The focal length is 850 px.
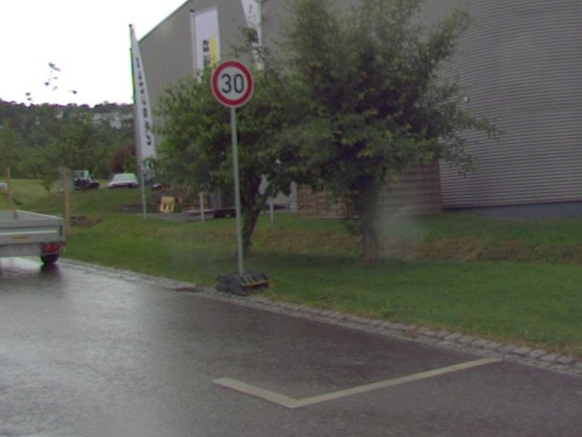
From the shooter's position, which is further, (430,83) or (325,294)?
(430,83)

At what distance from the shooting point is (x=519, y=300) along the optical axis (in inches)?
372

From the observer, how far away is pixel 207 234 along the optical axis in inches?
878

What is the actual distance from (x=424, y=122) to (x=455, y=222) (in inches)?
253

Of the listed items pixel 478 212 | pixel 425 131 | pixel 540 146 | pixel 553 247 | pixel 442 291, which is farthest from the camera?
pixel 478 212

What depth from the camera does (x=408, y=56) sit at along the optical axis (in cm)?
1316

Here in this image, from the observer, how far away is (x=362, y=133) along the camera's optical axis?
39.5 ft

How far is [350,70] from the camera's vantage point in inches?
469

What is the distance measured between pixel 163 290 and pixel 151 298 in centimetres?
92

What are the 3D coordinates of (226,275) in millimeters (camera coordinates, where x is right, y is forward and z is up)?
(-911, 13238, -806)

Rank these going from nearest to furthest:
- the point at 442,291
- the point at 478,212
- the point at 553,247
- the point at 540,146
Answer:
the point at 442,291, the point at 553,247, the point at 540,146, the point at 478,212

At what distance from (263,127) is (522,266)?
4.49 meters

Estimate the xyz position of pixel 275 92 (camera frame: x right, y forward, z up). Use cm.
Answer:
(-23, 1366, 193)

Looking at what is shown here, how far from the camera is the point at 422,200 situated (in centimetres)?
1991

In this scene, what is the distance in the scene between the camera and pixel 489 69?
18.9 meters

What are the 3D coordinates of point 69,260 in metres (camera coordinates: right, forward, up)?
(-3.99, 17.24, -0.74)

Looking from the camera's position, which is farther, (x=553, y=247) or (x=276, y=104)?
(x=553, y=247)

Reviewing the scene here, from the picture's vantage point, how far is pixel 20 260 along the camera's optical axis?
1508 centimetres

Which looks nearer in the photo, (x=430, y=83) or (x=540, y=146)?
(x=430, y=83)

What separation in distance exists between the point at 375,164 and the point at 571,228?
233 inches

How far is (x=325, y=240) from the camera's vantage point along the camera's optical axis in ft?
61.3

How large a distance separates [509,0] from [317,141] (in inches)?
360

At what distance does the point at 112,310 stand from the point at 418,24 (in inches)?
252
